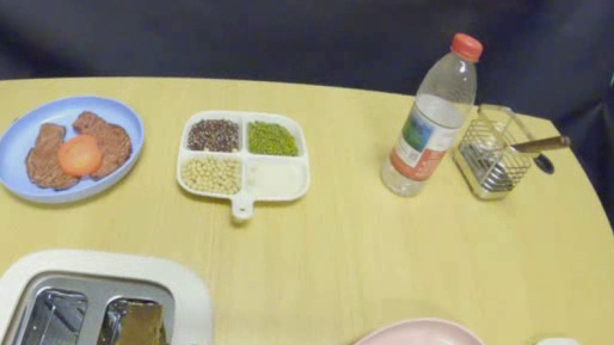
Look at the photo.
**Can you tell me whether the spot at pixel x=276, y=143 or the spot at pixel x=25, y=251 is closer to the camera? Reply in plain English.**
From the camera's viewpoint, the closer of the spot at pixel x=276, y=143 and the spot at pixel x=25, y=251 is the spot at pixel x=25, y=251.

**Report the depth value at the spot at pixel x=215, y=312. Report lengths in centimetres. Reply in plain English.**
The spot at pixel x=215, y=312 appears at a camera distance of 32 centimetres.

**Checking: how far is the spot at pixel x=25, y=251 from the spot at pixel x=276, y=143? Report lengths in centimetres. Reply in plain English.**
The vector from the spot at pixel x=25, y=251 to the spot at pixel x=276, y=143 has a length of 34 centimetres.

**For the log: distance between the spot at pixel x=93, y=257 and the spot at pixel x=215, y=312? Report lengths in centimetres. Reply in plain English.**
The straight-line distance between the spot at pixel x=93, y=257 and the spot at pixel x=215, y=312 is 18 centimetres.

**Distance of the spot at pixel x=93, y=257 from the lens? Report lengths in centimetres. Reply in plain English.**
The distance between the lens and the spot at pixel x=93, y=257 is 17 centimetres.

